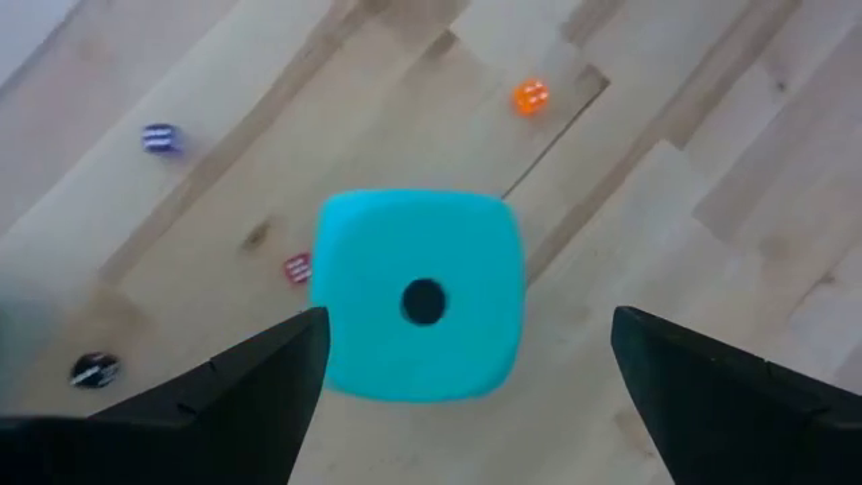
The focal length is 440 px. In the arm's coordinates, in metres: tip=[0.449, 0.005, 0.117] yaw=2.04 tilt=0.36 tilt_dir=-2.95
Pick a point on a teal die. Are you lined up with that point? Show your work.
Teal die: at (418, 263)
Where the gripper would land: (449, 298)
Error right in the image ~ -0.011 m
Error up in the image ~ 0.013 m
Image right, in the arm's axes = (cos(yaw), sin(yaw)) = (cos(2.04), sin(2.04)) = (-0.452, 0.892)
Image up, in the arm's axes = (-sin(yaw), cos(yaw)) = (-0.892, -0.452)
Move = error right * image right + error up * image up = -0.011 * (-0.452, 0.892) + 0.013 * (-0.892, -0.452) = (-0.007, -0.016) m
Target = tip + move = (0.449, 0.005) + (-0.007, -0.016) = (0.442, -0.011) m
Distance to move = sqrt((-0.007)**2 + (-0.016)**2) = 0.017 m
Lined up (within 0.02 m)? 0.017 < 0.02, so yes
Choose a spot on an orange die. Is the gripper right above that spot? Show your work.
Orange die: at (531, 92)
Where the gripper would land: (449, 298)
Error right in the image ~ 0.054 m
Error up in the image ~ 0.102 m
Image right, in the arm's axes = (cos(yaw), sin(yaw)) = (cos(2.04), sin(2.04)) = (-0.452, 0.892)
Image up, in the arm's axes = (-sin(yaw), cos(yaw)) = (-0.892, -0.452)
Move = error right * image right + error up * image up = 0.054 * (-0.452, 0.892) + 0.102 * (-0.892, -0.452) = (-0.115, 0.002) m
Target = tip + move = (0.449, 0.005) + (-0.115, 0.002) = (0.334, 0.007) m
Distance to move = sqrt((-0.115)**2 + 0.002**2) = 0.115 m
Lined up (within 0.02 m)? 0.115 >= 0.02, so no
